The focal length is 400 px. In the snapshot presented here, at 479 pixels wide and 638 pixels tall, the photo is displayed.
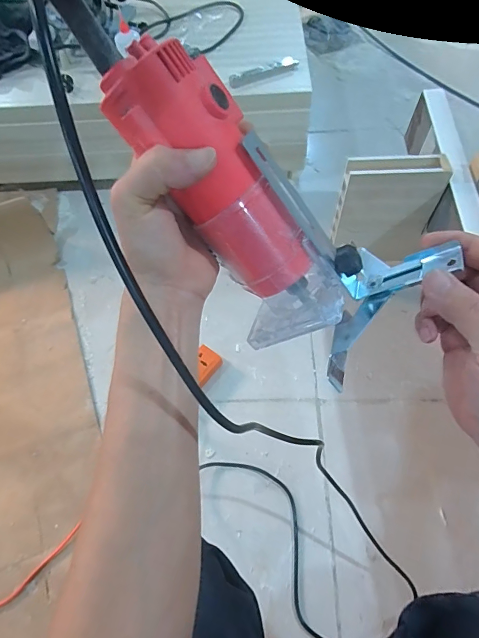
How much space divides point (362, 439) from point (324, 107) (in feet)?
3.479

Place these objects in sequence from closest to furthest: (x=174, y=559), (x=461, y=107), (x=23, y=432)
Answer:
1. (x=174, y=559)
2. (x=23, y=432)
3. (x=461, y=107)

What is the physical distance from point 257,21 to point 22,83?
60.0 cm

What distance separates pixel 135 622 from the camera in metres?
0.239

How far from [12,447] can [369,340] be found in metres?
0.725

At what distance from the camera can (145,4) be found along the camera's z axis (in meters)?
1.006

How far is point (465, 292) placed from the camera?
254mm

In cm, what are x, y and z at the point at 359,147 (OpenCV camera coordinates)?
(35.0, -50.1, 116.8)

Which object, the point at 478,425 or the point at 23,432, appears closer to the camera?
the point at 478,425

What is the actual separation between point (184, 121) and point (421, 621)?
1.371ft

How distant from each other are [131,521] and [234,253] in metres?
0.191

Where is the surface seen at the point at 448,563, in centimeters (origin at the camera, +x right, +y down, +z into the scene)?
(33.4, 39.2, 64.1)

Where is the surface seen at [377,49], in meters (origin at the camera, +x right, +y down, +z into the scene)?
(0.480, -0.936, 1.387)

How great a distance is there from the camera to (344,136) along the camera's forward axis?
3.814ft

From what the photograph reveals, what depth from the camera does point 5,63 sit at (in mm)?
951

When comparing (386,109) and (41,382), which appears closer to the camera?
(41,382)

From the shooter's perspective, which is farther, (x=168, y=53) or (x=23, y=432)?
(x=23, y=432)

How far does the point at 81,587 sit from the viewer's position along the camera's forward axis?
0.814 ft

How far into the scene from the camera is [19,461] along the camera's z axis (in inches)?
29.81

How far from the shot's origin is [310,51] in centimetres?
138.1

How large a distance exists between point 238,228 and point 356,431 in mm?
589

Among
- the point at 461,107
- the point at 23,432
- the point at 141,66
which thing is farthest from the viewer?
the point at 461,107

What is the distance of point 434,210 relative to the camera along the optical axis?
73.8 centimetres
